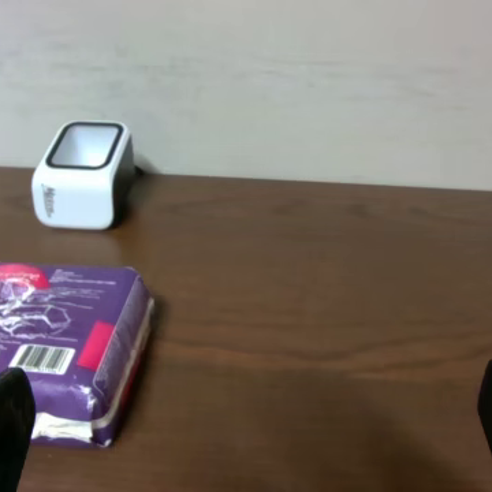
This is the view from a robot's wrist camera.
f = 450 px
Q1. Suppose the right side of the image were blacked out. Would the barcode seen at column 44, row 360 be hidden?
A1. No.

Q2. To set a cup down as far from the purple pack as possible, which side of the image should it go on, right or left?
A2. Right.

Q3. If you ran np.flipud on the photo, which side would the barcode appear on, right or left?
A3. Left.

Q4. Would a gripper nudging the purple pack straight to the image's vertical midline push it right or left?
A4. Right.

